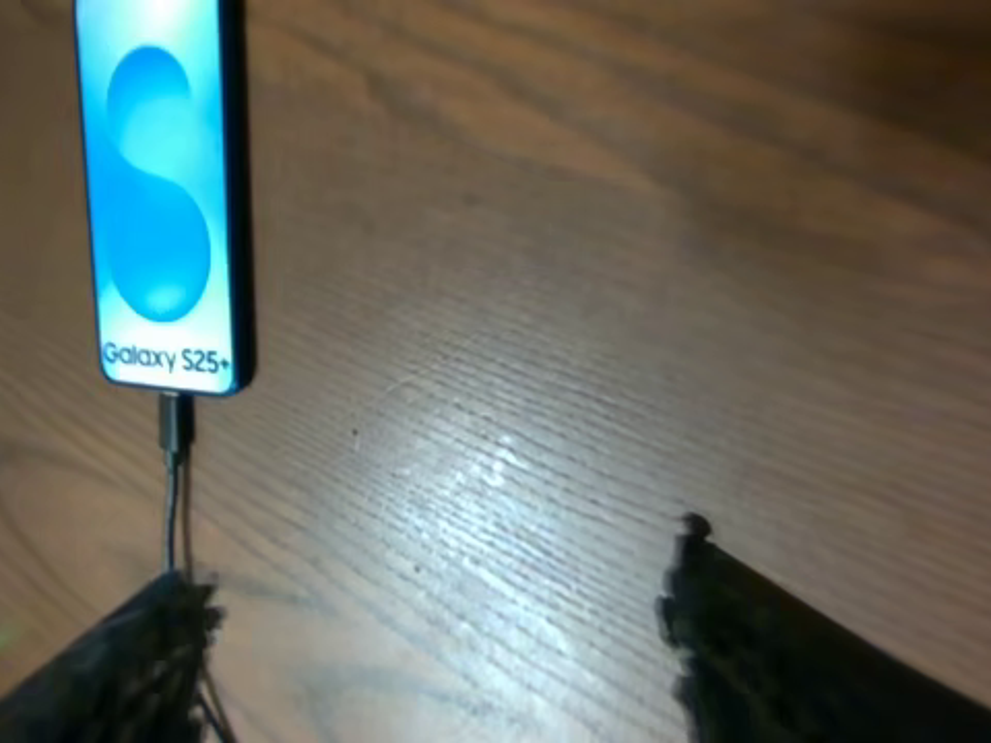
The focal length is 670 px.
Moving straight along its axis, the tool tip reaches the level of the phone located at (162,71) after 19.2 cm.
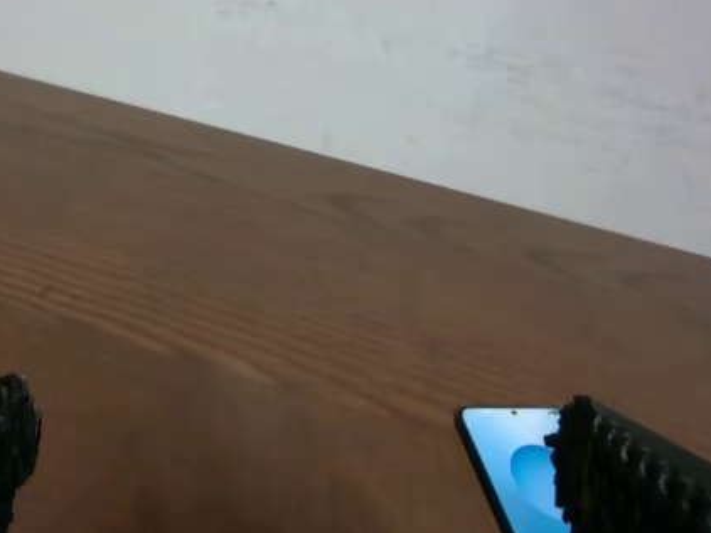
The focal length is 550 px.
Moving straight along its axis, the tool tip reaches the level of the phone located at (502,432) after 16.3 cm.
